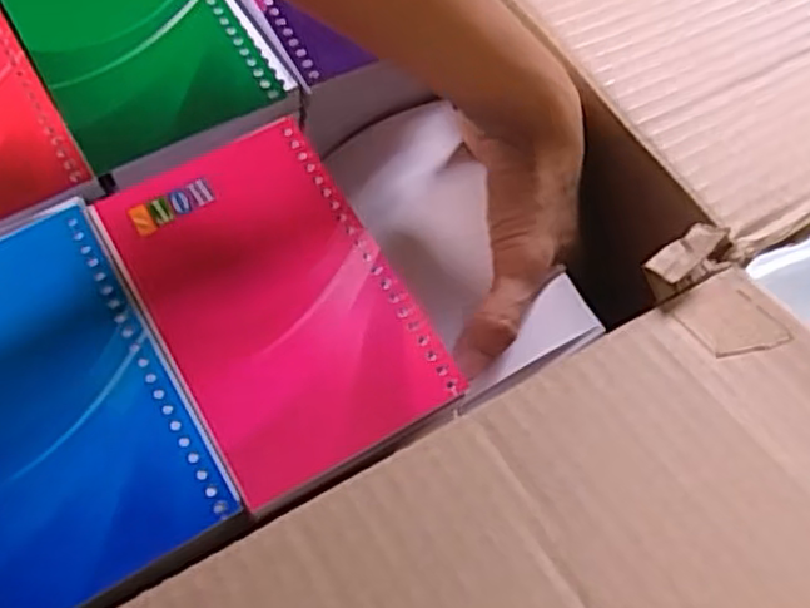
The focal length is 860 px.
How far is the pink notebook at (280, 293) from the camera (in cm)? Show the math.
Edge pixels: (198, 156), (357, 460)
Actual size ≈ 12.0 cm
Size in the image = √((357 − 198)² + (460 − 156)²) = 343 px
Distance = focal length × actual size ÷ size in the image = 860 × 12.0 ÷ 343 = 30.1 cm
